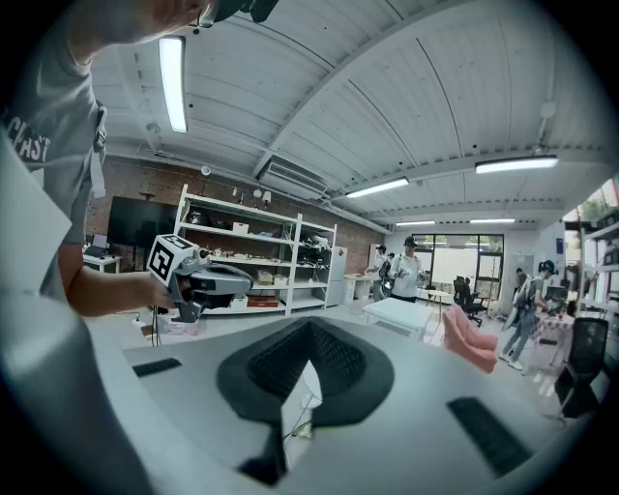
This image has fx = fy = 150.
* **measured depth of point [186, 167]:** 1.96 meters.
* **camera depth of point [368, 123]:** 1.33 meters.
* **camera-nearest of point [286, 270] and point [414, 268]:** Point [414, 268].
